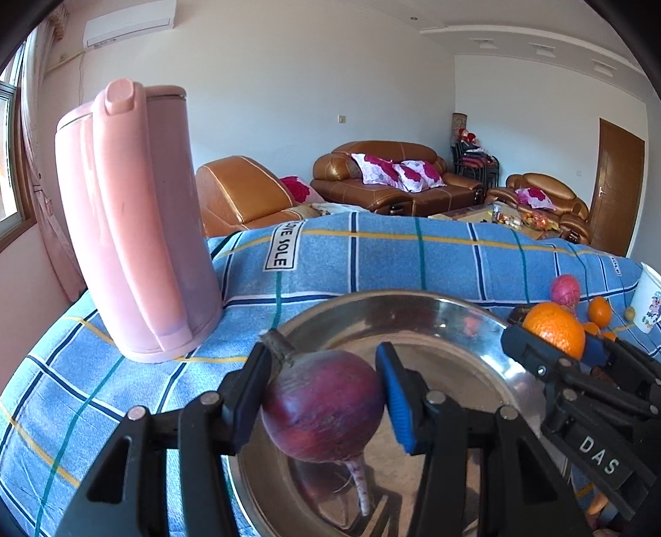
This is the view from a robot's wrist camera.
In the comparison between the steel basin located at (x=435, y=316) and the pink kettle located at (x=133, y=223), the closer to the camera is the pink kettle.
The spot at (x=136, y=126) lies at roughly 8 cm from the camera.
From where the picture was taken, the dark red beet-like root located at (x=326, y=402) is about 8 cm away.
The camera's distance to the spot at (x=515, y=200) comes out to 256 cm.
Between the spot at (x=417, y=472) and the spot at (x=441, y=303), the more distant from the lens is the spot at (x=441, y=303).
